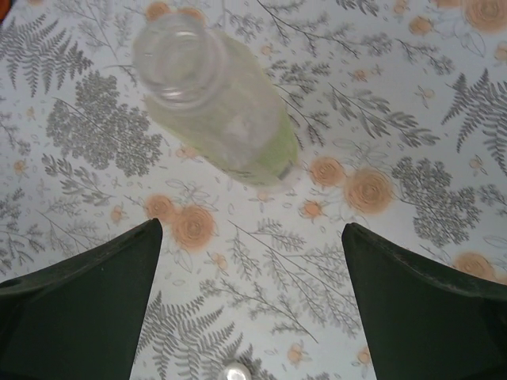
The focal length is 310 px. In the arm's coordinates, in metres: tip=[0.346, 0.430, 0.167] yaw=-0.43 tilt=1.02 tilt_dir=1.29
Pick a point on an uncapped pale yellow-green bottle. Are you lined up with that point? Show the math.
Uncapped pale yellow-green bottle: pixel (238, 127)
Where the gripper would land, going straight down: (289, 229)
Error right in the picture ≈ 0.001 m
Error up in the picture ≈ 0.041 m
Picture right, in the arm's axes = (cos(yaw), sin(yaw)) = (cos(-0.43), sin(-0.43)) = (0.909, -0.417)
Picture up, in the arm's axes = (-sin(yaw), cos(yaw)) = (0.417, 0.909)
Move = error right × picture right + error up × picture up = 0.001 × (0.909, -0.417) + 0.041 × (0.417, 0.909) = (0.018, 0.037) m
New position = tip + move = (0.346, 0.430) + (0.018, 0.037) = (0.364, 0.467) m
Distance to move = √(0.018² + 0.037²) = 0.041 m
Lined up (within 0.02 m)? 0.041 ≥ 0.02, so no
